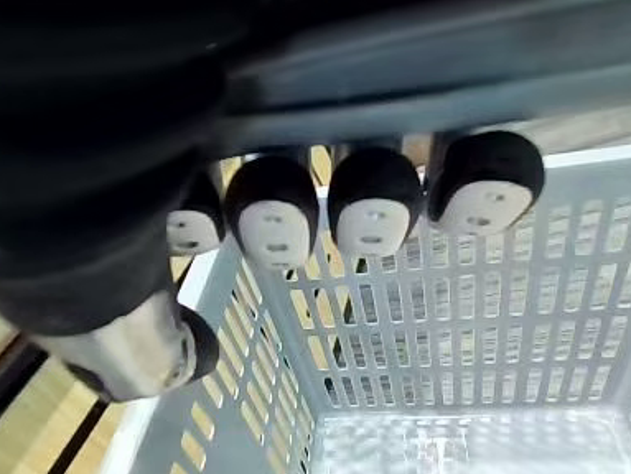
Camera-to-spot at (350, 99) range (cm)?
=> 7.9 centimetres
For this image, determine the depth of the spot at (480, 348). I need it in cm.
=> 32.5 centimetres
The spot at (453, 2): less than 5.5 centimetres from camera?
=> nope
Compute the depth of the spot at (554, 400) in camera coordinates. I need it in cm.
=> 35.0 centimetres
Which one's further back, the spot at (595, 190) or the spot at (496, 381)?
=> the spot at (496, 381)
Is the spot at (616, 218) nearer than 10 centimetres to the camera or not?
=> nope
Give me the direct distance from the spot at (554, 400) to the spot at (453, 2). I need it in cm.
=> 34.7 centimetres
